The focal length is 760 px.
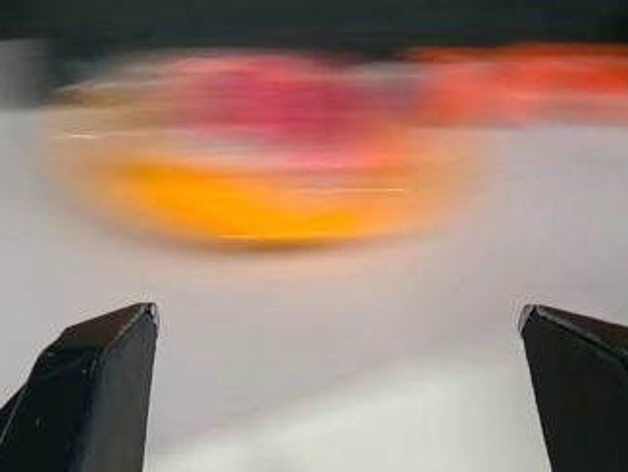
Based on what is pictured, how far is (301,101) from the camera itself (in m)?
0.370

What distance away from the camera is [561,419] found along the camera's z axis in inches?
3.62

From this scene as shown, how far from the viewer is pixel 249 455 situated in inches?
8.70

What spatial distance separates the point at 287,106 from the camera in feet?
1.198

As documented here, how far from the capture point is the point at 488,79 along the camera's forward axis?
42.5cm

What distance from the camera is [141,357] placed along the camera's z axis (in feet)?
0.299

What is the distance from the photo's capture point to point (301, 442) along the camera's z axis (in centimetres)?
22.7

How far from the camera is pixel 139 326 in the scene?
91 millimetres

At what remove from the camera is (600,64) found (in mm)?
461
